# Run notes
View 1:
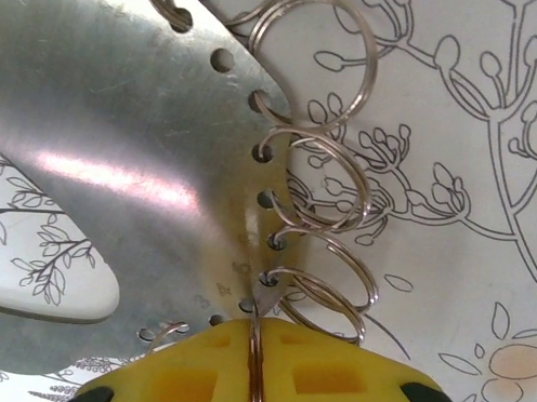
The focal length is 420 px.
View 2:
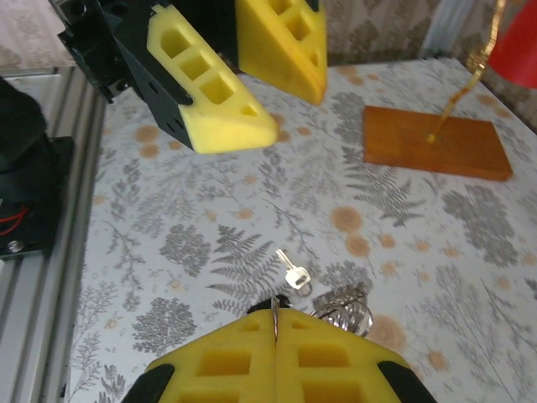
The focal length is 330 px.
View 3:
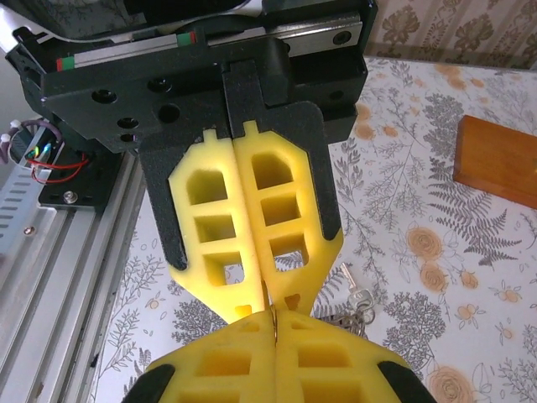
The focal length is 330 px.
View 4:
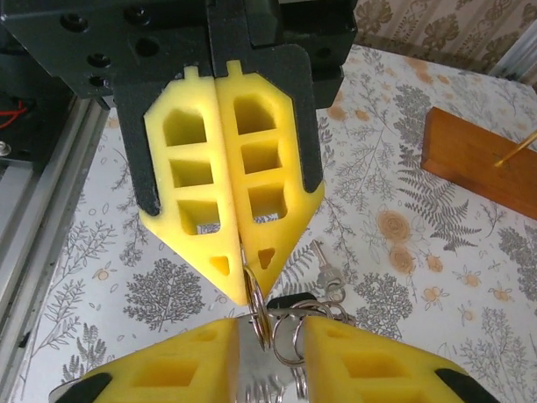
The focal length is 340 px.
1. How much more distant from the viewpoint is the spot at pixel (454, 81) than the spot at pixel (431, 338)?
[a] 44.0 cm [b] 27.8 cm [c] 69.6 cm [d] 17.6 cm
b
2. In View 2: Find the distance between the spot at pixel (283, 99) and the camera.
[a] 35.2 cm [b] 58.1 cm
b
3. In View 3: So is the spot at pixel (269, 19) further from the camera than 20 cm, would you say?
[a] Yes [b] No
b
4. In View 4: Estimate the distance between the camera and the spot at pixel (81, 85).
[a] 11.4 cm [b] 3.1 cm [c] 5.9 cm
a
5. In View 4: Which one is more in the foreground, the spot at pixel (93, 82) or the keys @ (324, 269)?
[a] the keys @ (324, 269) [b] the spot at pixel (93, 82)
b
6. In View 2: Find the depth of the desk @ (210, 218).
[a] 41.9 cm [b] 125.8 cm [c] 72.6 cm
a
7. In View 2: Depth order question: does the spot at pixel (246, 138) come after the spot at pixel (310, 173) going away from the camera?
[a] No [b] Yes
a
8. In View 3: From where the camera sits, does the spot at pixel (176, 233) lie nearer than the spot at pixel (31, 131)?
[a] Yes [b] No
a
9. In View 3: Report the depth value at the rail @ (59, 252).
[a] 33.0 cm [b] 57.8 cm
a
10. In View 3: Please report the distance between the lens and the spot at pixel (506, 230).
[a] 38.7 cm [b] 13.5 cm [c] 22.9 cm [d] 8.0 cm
a
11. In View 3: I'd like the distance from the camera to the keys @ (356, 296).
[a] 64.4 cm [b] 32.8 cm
b
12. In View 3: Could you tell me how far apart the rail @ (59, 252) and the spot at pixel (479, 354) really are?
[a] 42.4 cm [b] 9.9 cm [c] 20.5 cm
a
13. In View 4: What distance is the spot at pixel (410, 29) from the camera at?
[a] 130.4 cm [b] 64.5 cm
b
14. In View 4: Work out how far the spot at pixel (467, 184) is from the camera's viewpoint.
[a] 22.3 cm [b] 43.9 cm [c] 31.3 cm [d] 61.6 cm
b
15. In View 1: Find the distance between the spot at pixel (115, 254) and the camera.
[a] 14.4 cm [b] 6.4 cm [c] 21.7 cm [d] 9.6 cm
d
